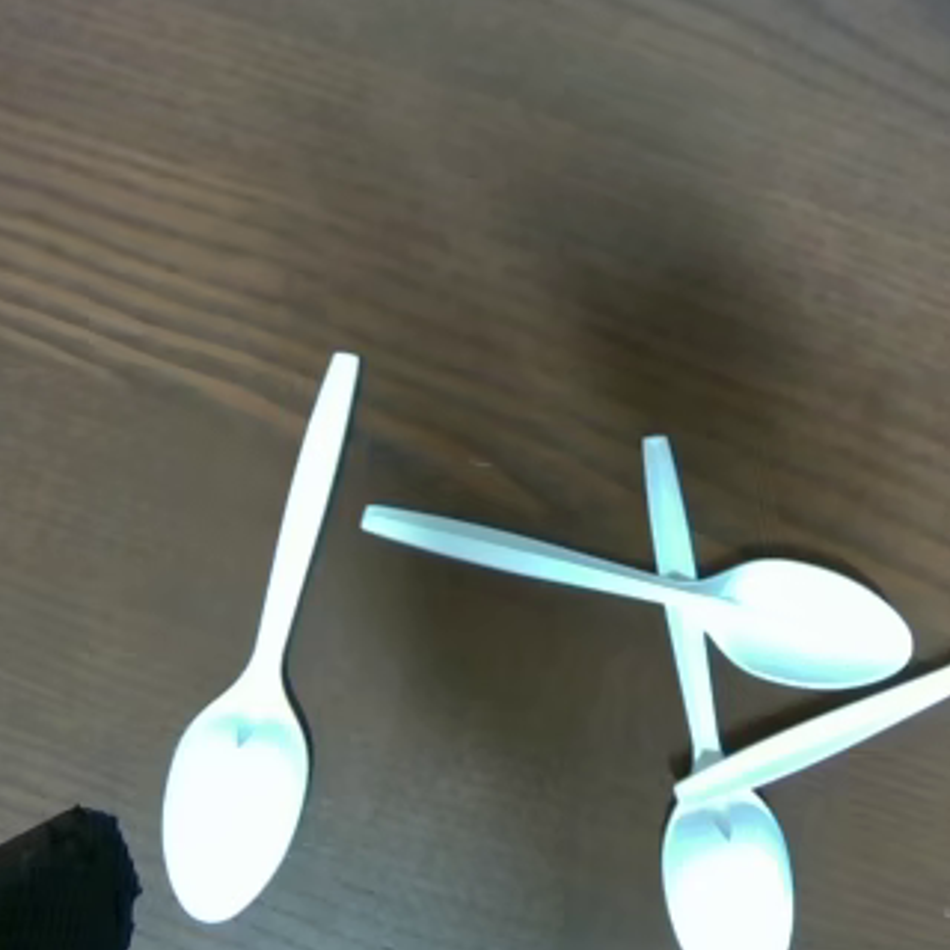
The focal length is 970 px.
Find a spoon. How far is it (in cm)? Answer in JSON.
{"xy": [238, 770], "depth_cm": 26.5}
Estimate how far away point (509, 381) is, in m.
0.314
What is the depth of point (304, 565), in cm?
29.0
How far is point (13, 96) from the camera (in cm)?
32.3
